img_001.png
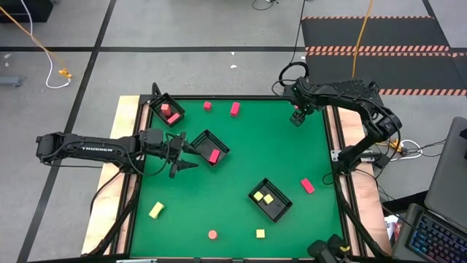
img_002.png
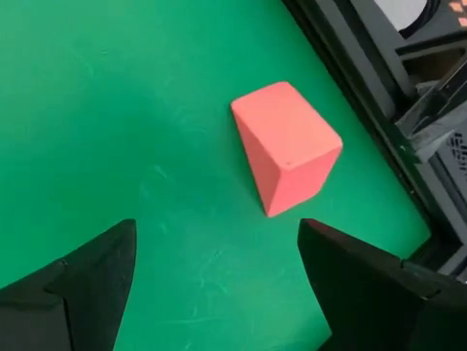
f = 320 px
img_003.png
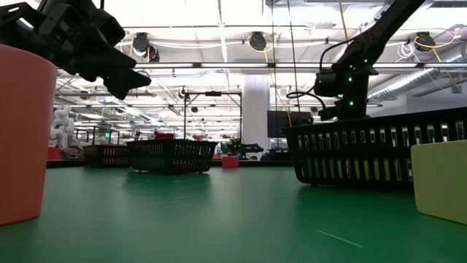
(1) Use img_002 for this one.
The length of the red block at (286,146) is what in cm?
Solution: Approx. 5.4 centimeters
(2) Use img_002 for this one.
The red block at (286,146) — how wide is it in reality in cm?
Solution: Approx. 3.6 centimeters
